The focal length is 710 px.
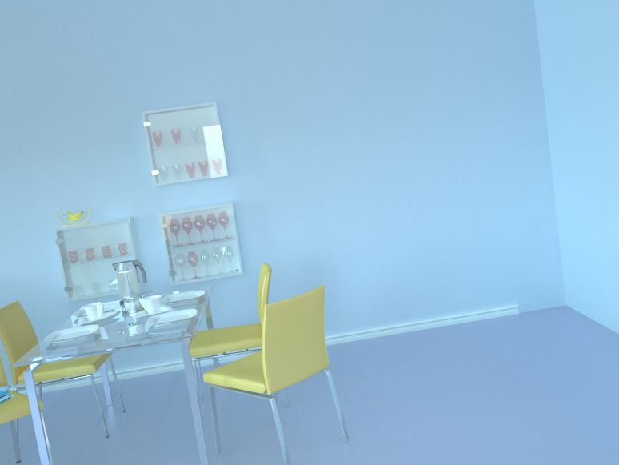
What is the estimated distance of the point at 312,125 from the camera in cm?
452

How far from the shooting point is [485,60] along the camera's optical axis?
4.57m

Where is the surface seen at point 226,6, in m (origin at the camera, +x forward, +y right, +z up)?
(4.41, -0.51, 1.40)

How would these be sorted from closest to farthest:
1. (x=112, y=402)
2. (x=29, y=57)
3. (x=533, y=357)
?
(x=533, y=357) < (x=112, y=402) < (x=29, y=57)

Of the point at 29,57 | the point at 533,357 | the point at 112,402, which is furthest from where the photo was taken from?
the point at 29,57

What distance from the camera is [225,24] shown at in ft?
14.5

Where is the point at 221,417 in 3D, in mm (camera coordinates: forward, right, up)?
(3608, -444, -937)

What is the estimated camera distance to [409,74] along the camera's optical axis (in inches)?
179

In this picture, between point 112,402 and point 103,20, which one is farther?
point 103,20

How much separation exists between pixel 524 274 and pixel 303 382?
175 cm

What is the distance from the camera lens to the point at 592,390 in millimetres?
3221

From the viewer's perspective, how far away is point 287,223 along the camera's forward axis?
457 cm

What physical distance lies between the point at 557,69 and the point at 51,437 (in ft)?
11.7

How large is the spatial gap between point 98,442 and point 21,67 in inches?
91.2

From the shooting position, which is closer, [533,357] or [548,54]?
[533,357]

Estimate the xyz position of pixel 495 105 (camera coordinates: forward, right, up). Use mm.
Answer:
(4599, 1213, 829)

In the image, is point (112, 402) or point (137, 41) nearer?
point (112, 402)

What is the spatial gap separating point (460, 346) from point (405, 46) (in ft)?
6.26

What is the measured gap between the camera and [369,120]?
4.55 m

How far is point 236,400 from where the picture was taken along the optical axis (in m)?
3.83

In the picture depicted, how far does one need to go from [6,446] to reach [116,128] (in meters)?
1.93

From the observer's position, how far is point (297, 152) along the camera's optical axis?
4533 mm

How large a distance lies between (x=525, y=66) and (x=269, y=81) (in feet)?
5.49
